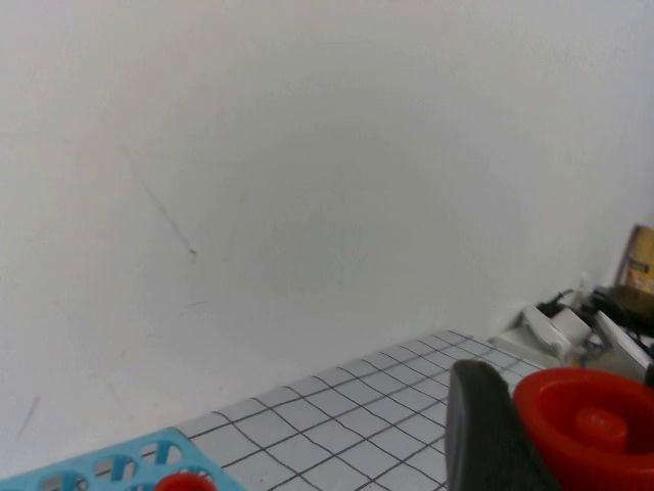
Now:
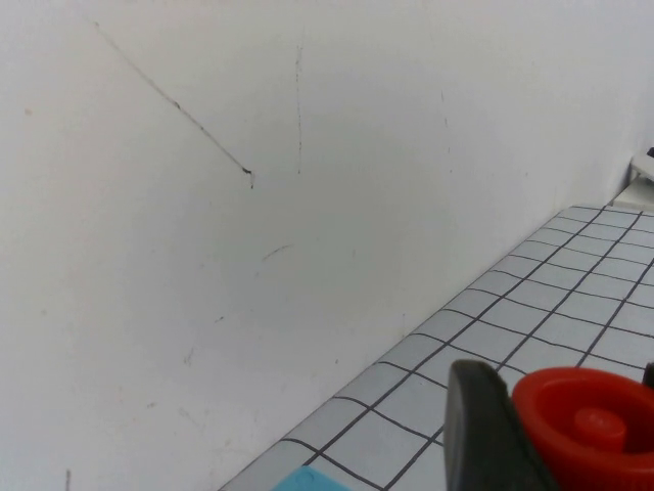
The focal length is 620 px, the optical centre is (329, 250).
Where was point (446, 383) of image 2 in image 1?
[294, 424]
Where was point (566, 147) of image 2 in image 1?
[451, 286]
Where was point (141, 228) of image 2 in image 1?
[119, 269]
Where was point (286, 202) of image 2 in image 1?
[213, 274]
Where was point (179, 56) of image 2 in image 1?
[169, 181]
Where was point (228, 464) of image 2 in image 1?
[128, 431]
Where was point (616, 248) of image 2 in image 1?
hidden
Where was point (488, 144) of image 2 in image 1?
[378, 269]
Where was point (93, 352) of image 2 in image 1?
[69, 332]
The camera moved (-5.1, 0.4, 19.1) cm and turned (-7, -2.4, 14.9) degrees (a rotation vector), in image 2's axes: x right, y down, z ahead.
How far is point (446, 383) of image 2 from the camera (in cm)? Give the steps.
In image 1: (294, 424)
Lens distortion: small
Without the rotation = (294, 424) rotated by (7, 2.4, -14.9) degrees = (355, 345)
Shift in x = 355 - 446 = -91 px
Pixels from centre = 355 - 329 = 26 px
Depth = (focal length * move right - pixels from centre * move ahead) / shift = (620 * (-5.1) - 26 * 19.1) / (-91) = (-3162 - 496.6) / (-91) = -3658.6 / (-91) = 40.2 cm
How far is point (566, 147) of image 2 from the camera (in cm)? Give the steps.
In image 1: (451, 286)
Lens distortion: small
Without the rotation = (451, 286) rotated by (7, 2.4, -14.9) degrees = (474, 175)
Shift in x = 474 - 566 = -92 px
Pixels from centre = 474 - 329 = 145 px
Depth = (focal length * move right - pixels from centre * move ahead) / shift = (620 * (-5.1) - 145 * 19.1) / (-92) = (-3162 - 2769.5) / (-92) = -5931.5 / (-92) = 64.5 cm
